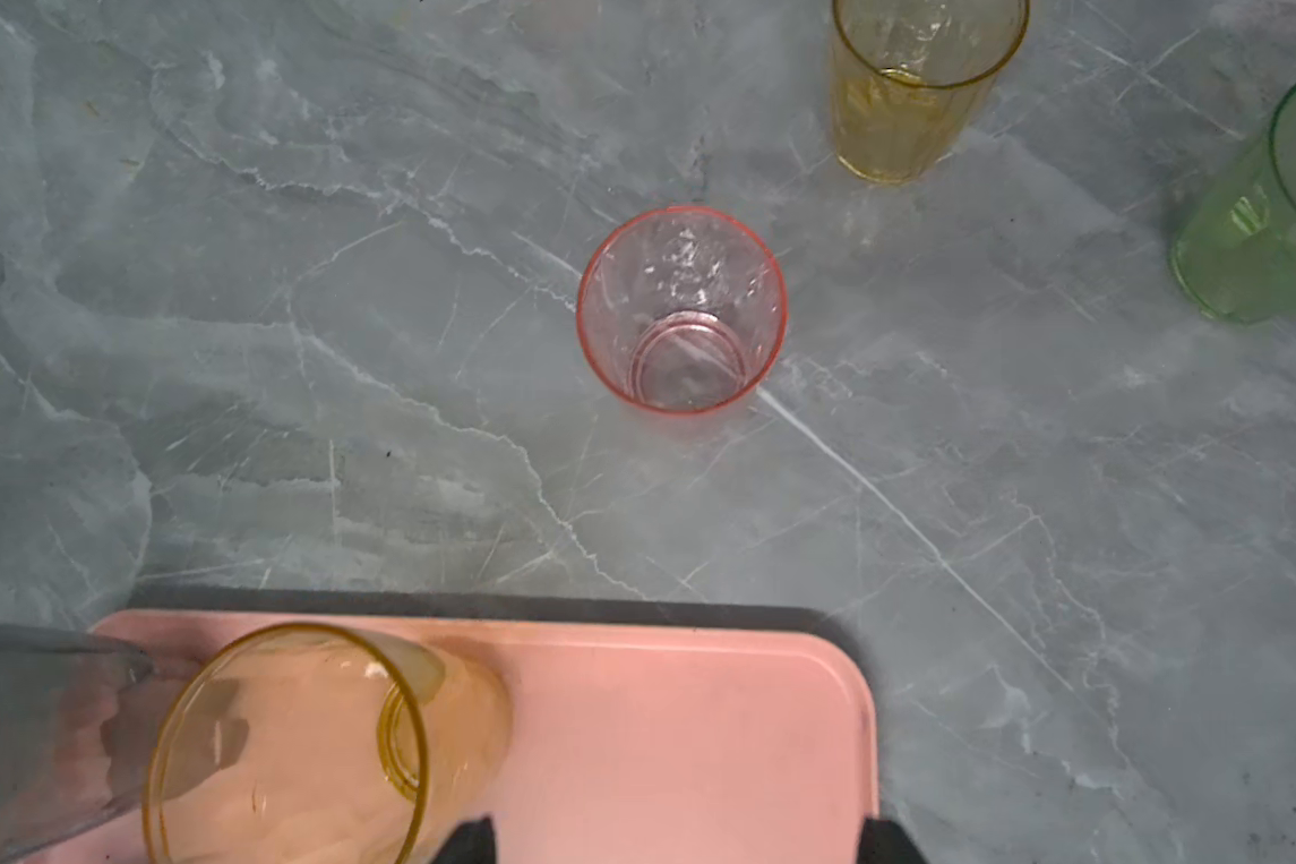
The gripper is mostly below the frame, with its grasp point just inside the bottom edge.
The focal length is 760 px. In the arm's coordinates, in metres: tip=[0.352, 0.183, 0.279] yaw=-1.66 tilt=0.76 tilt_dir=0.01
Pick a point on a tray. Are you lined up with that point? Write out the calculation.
Tray: pixel (683, 795)
Spot straight below the gripper: (716, 720)
Gap right in the image ~ -0.015 m
Gap up in the image ~ -0.029 m
Image right, in the arm's axes = (cos(yaw), sin(yaw)) = (cos(-1.66), sin(-1.66)) = (-0.089, -0.996)
Image up, in the arm's axes = (-sin(yaw), cos(yaw)) = (0.996, -0.089)
Move = gap right * image right + gap up * image up = -0.015 * (-0.089, -0.996) + (-0.029) * (0.996, -0.089) = (-0.028, 0.018) m
Goal = tip + move = (0.352, 0.183) + (-0.028, 0.018) = (0.324, 0.201) m
Distance to move = sqrt((-0.028)**2 + 0.018**2) = 0.033 m
Lined up (within 0.02 m)? 0.033 >= 0.02, so no
